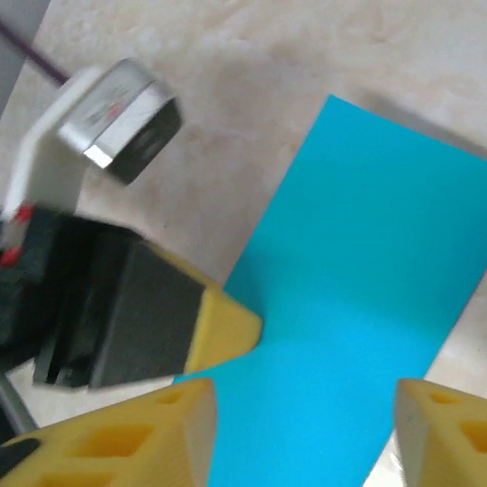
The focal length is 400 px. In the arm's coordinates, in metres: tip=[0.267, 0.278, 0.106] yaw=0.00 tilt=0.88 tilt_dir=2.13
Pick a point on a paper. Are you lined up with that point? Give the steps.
Paper: pixel (374, 274)
Spot straight below the gripper: (426, 377)
Gap right in the picture ≈ -0.015 m
Gap up in the picture ≈ 0.045 m
Picture right, in the arm's axes = (cos(yaw), sin(yaw)) = (cos(0.00), sin(0.00)) = (1.000, 0.000)
Picture up, in the arm's axes = (-sin(yaw), cos(yaw)) = (0.000, 1.000)
Move = gap right × picture right + gap up × picture up = -0.015 × (1.000, 0.000) + 0.045 × (0.000, 1.000) = (-0.015, 0.045) m
Goal = tip + move = (0.267, 0.278) + (-0.015, 0.045) = (0.252, 0.323) m
Distance to move = √((-0.015)² + 0.045²) = 0.047 m
Lined up (within 0.02 m)? 0.047 ≥ 0.02, so no
